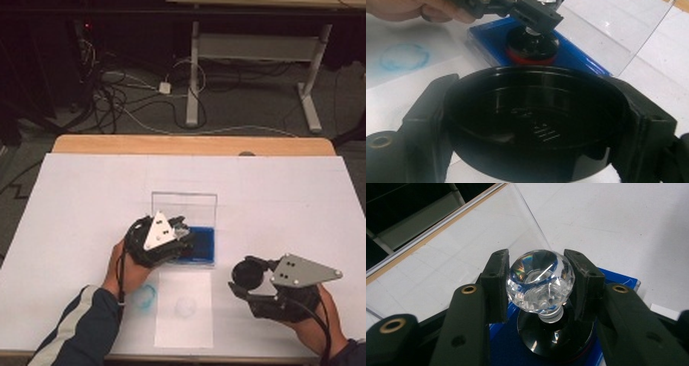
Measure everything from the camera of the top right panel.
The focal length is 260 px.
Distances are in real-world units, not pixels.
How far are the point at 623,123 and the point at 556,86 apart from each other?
0.196ft

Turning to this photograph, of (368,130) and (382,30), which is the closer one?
(368,130)

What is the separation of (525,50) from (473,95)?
0.403ft

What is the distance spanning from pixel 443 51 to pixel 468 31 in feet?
0.114

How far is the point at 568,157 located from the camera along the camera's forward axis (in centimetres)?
7.5

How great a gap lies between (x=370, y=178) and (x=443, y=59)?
0.219 meters

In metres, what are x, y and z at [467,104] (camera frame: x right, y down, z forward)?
(-0.028, 0.006, 0.119)

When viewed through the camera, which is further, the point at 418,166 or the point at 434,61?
the point at 434,61

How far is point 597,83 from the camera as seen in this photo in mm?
121

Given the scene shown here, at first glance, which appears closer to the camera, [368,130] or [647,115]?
[647,115]

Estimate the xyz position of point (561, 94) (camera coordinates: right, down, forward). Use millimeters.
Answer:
(18, 2, 139)

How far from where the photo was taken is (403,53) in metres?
0.257

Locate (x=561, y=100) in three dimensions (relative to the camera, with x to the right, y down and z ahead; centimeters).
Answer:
(1.7, 0.5, 13.7)

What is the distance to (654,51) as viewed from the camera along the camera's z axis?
0.321m

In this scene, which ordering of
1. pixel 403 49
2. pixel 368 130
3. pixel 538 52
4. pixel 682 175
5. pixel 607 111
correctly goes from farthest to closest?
pixel 403 49
pixel 538 52
pixel 368 130
pixel 607 111
pixel 682 175

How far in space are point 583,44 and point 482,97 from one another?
0.177 m

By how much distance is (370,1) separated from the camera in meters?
0.223

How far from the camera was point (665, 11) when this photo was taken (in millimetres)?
221

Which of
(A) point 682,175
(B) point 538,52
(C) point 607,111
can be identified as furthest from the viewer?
(B) point 538,52

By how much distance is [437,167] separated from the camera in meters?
0.076

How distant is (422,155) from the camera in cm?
7.3

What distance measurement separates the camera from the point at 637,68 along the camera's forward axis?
0.964 feet

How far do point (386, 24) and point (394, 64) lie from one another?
3.01 inches
